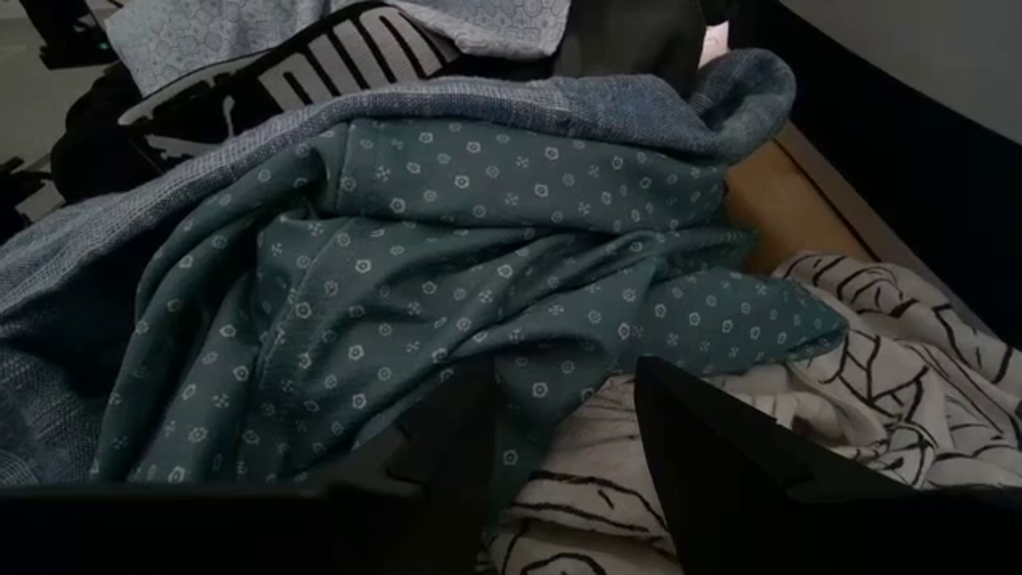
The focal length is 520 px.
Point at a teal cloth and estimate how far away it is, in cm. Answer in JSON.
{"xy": [427, 241], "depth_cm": 11.3}
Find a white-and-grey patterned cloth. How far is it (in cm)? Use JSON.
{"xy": [906, 398], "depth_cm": 16.8}
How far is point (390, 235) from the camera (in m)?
0.11
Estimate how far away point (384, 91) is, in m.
0.12
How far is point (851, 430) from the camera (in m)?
0.16
